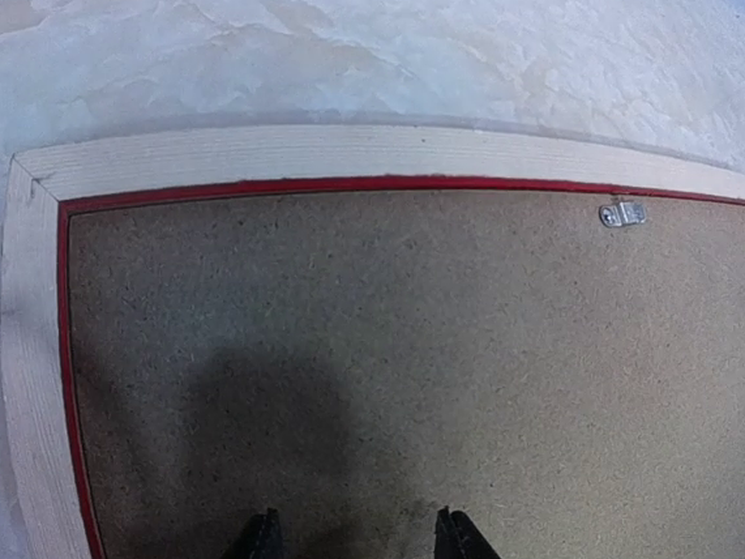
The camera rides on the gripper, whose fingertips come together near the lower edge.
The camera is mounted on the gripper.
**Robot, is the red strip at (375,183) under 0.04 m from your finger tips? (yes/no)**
No.

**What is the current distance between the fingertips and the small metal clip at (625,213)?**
My estimate: 13.5 cm.

